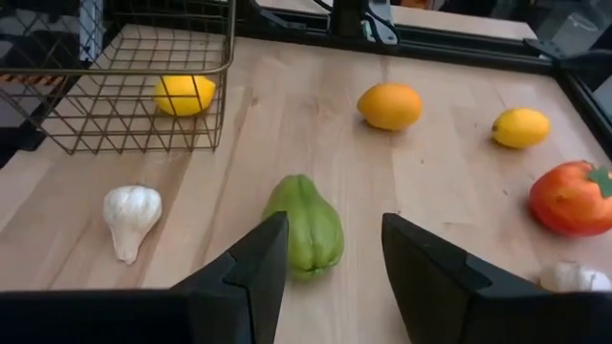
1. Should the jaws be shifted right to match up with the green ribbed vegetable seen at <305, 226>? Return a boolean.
false
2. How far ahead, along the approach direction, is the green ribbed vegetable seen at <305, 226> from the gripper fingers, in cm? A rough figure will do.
12 centimetres
